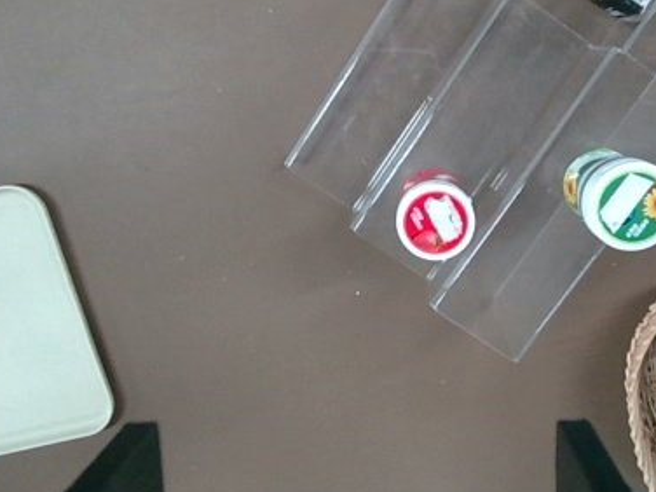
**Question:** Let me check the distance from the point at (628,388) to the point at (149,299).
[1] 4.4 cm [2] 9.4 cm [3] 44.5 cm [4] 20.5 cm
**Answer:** 3

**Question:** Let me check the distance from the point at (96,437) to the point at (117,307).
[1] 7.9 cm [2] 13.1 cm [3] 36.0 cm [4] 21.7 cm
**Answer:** 2

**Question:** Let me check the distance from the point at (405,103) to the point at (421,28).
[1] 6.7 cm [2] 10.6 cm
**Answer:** 1

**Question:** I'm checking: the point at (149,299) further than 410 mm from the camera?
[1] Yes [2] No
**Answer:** 1

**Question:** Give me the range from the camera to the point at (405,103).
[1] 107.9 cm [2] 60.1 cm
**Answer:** 2

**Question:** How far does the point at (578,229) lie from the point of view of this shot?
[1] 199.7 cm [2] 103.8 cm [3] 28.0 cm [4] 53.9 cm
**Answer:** 4

